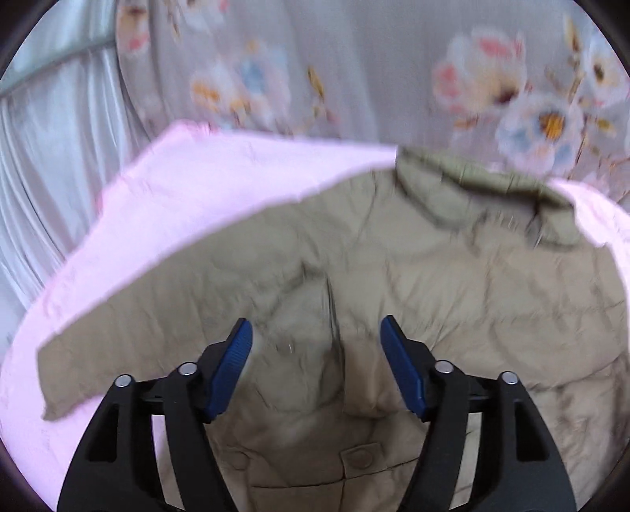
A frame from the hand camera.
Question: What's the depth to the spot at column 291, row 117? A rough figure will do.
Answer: roughly 447 mm

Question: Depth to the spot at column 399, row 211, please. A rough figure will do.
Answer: roughly 260 mm

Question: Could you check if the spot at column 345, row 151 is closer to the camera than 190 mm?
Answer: no

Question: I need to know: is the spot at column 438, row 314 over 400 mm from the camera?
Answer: no

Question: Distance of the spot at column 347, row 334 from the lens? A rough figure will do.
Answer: roughly 168 mm

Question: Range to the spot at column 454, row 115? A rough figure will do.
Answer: roughly 325 mm

